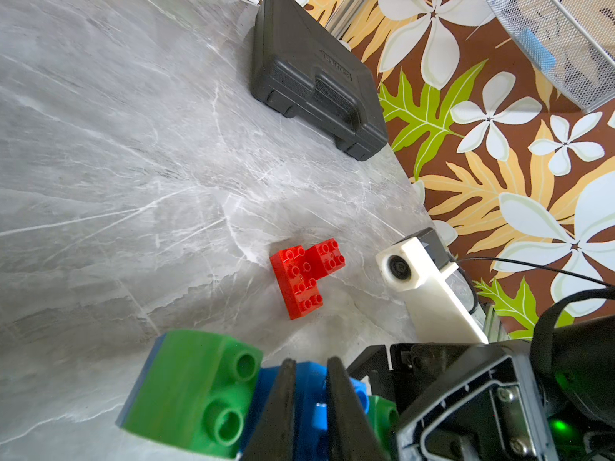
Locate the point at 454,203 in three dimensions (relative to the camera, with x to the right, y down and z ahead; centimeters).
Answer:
(34.0, -5.9, 59.7)

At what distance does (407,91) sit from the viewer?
59.6 centimetres

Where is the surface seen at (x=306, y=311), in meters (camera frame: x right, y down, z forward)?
(-0.001, 0.075, 0.254)

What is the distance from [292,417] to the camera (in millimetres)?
76

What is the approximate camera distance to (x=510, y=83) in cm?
47.6

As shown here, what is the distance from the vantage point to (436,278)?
18.2cm

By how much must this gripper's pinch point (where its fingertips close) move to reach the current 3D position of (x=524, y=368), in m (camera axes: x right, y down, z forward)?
(0.109, 0.016, 0.035)

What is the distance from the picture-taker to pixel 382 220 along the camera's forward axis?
44.4 cm

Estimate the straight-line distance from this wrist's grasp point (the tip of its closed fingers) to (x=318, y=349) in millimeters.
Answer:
184

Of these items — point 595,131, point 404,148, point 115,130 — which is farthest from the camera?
point 404,148

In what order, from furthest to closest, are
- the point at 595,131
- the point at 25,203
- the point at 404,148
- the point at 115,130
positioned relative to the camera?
the point at 404,148 > the point at 595,131 > the point at 115,130 > the point at 25,203

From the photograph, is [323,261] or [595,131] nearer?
[323,261]

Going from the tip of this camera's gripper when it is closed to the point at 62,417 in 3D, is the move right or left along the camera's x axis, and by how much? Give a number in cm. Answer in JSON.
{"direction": "left", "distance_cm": 13.6}

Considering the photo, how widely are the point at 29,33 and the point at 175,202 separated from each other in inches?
6.56

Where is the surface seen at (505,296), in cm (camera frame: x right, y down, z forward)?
(44.5, 14.0, 58.1)

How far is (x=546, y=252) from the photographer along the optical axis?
512 mm

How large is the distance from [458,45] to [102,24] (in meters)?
0.59

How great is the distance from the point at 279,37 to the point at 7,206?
315mm

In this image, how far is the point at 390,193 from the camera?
49.9 cm

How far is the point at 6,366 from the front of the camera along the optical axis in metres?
0.14

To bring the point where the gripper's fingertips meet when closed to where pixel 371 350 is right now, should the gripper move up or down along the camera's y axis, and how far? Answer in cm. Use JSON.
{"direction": "down", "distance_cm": 4.4}

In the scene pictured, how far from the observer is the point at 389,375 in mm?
211

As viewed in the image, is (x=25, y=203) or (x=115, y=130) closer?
(x=25, y=203)

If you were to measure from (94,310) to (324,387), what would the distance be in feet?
0.53

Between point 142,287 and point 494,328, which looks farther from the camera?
point 494,328

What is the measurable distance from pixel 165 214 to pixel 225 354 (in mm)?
165

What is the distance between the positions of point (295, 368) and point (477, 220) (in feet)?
2.04
